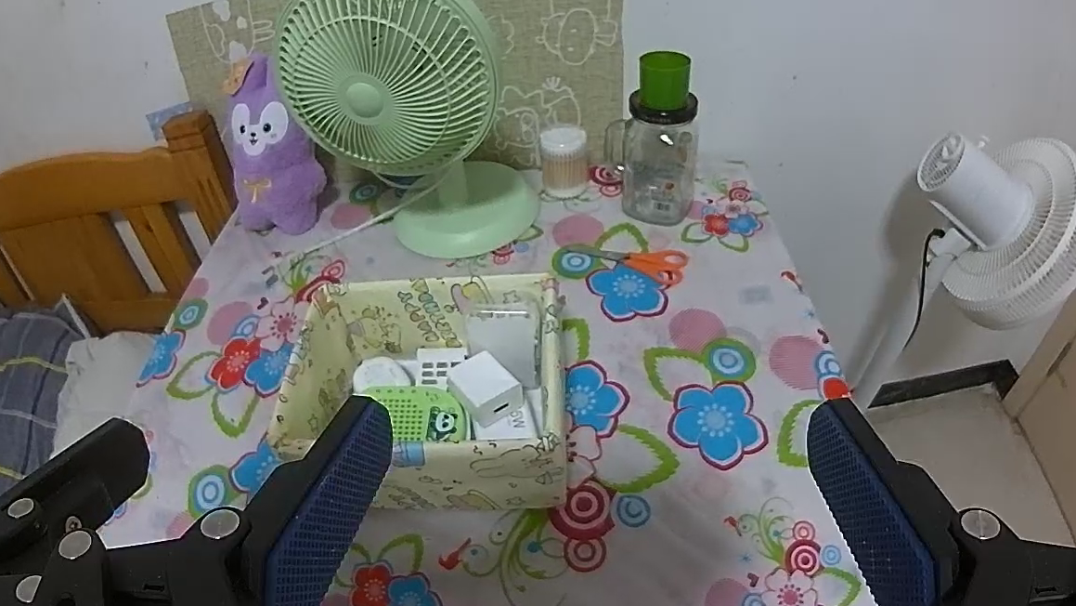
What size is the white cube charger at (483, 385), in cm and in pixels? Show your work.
Actual size ≈ 5.4 cm
Opposite edges: (465, 360), (508, 418)
Apparent size = √((508 - 465)² + (418 - 360)²) = 72 px
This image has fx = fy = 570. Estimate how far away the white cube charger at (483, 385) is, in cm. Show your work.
Depth = focal length · actual size / apparent size = 570 · 5.4 / 72 = 42.8 cm
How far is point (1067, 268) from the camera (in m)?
0.537
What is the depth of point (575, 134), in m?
0.667
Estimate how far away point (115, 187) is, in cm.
65.0
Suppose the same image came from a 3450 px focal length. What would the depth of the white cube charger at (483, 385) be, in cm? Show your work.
Depth = focal length · actual size / apparent size = 3450 · 5.4 / 72 = 258.8 cm
